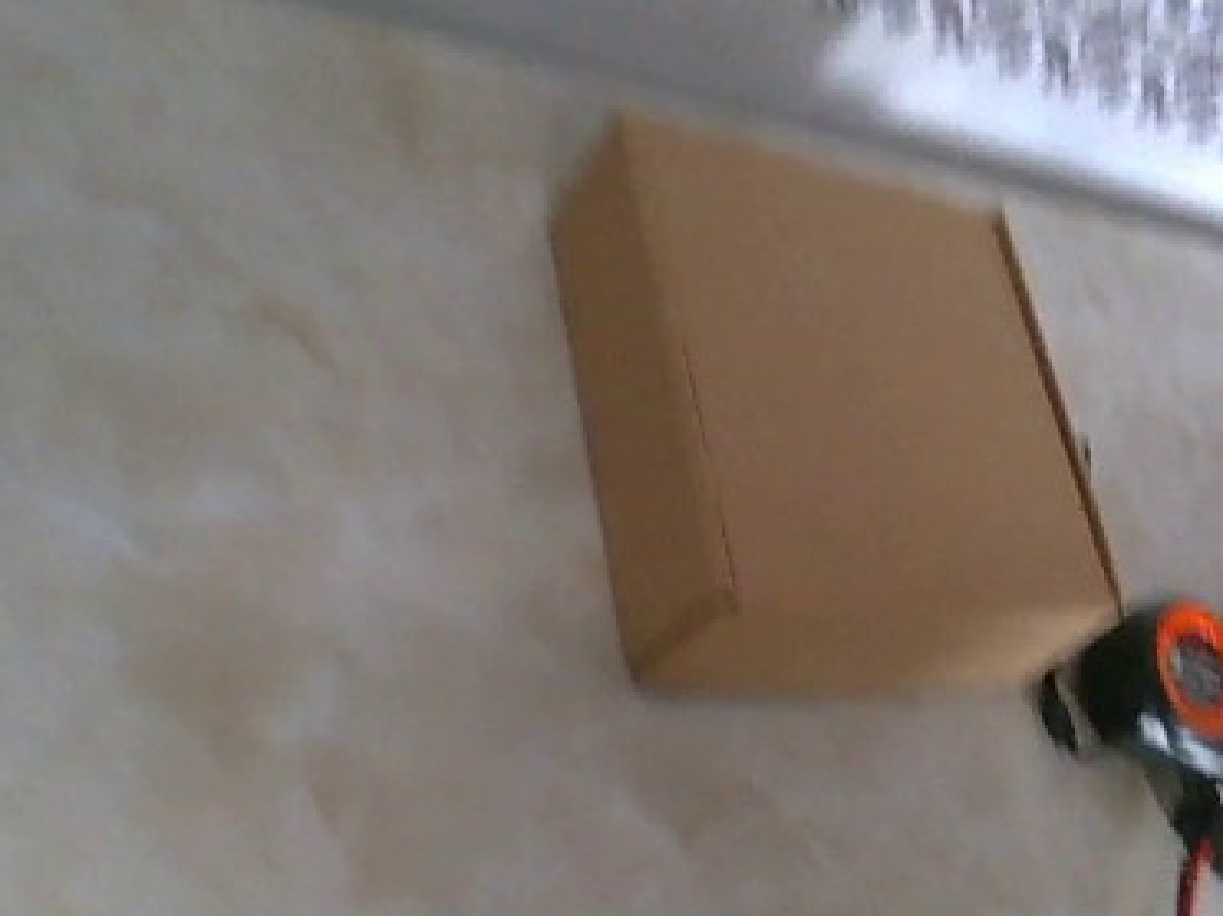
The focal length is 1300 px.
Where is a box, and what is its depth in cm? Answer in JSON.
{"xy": [842, 486], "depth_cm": 35.7}
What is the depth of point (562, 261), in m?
0.395
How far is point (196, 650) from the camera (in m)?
0.299
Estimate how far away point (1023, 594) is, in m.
0.379
